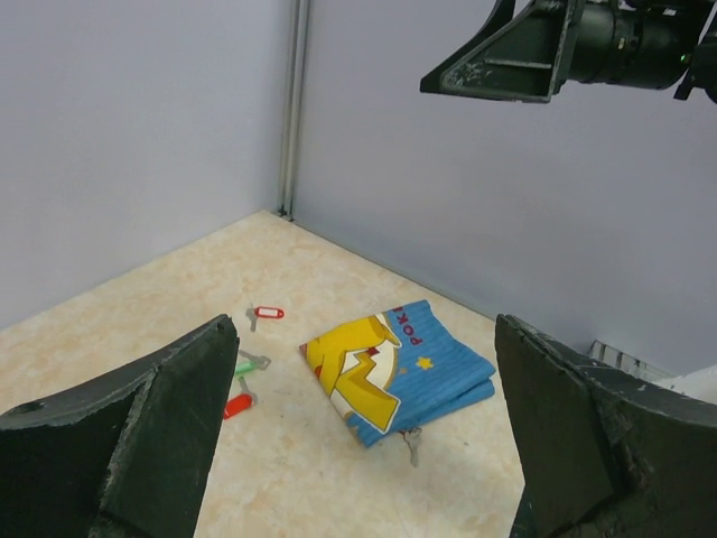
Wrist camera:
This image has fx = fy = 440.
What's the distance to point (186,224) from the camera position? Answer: Close to 834 millimetres.
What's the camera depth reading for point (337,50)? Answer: It's 833 millimetres away.
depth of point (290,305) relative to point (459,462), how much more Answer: 193 millimetres more distance.
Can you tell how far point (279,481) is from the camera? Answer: Looks like 504 millimetres.
